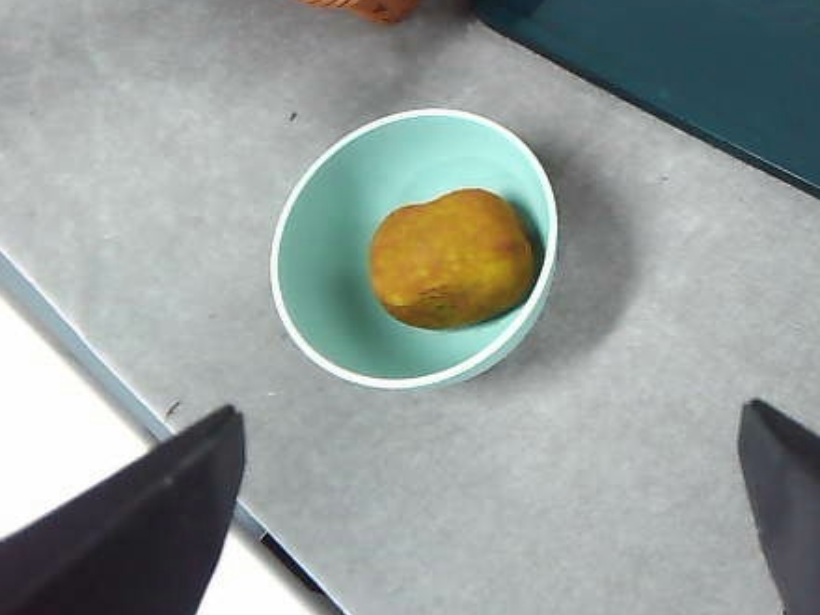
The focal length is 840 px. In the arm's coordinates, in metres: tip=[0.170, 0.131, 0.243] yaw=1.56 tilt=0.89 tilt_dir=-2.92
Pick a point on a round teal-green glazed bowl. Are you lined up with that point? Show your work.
Round teal-green glazed bowl: at (330, 325)
Going straight down, the gripper lands at: (657, 581)
Gap right in the picture: about -0.124 m
Gap up in the picture: about 0.099 m
Picture right, in the arm's axes = (cos(yaw), sin(yaw)) = (cos(1.56), sin(1.56)) = (0.011, 1.000)
Picture up, in the arm's axes = (-sin(yaw), cos(yaw)) = (-1.000, 0.011)
Move = gap right * picture right + gap up * picture up = -0.124 * (0.011, 1.000) + 0.099 * (-1.000, 0.011) = (-0.100, -0.123) m
Target = tip + move = (0.170, 0.131) + (-0.100, -0.123) = (0.070, 0.008) m
Length of the move = sqrt((-0.100)^2 + (-0.123)^2) = 0.159 m
Lined up (within 0.02 m)? 0.159 >= 0.02, so no
